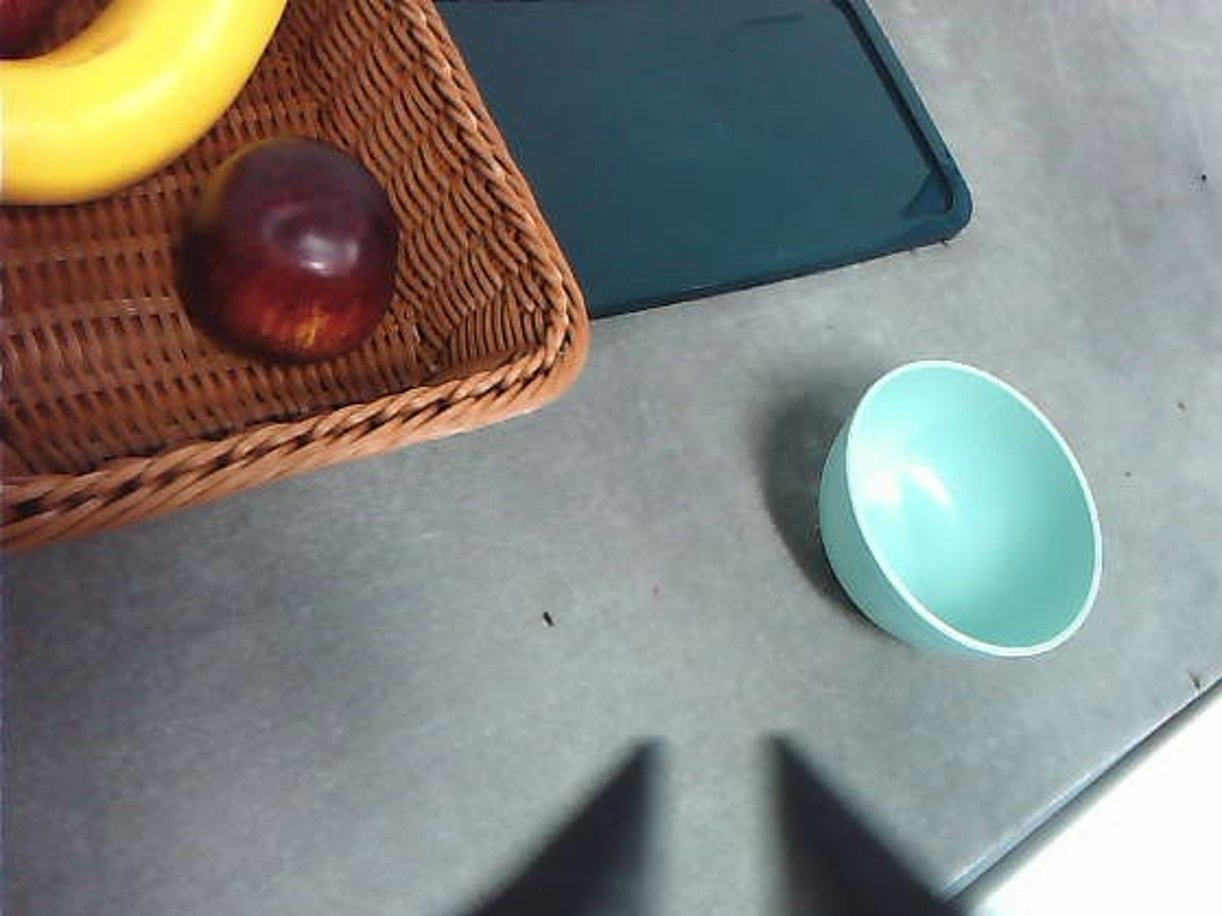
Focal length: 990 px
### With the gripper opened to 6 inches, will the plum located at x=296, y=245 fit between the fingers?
yes

